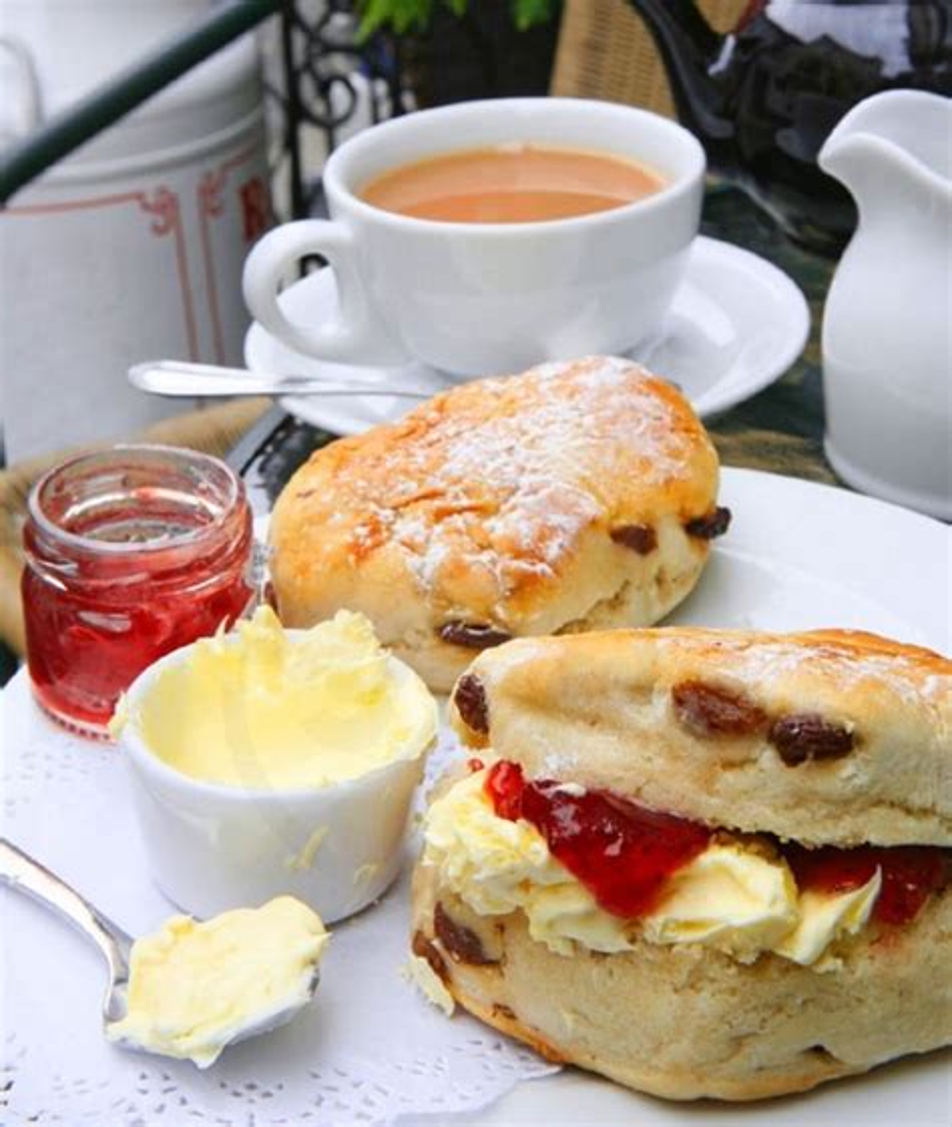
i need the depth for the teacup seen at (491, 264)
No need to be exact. 65 cm.
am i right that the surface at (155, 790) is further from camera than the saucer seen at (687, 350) No.
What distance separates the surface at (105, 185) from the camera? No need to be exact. 88 cm.
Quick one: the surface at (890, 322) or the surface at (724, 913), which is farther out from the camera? The surface at (890, 322).
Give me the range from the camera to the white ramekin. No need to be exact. 49 cm.
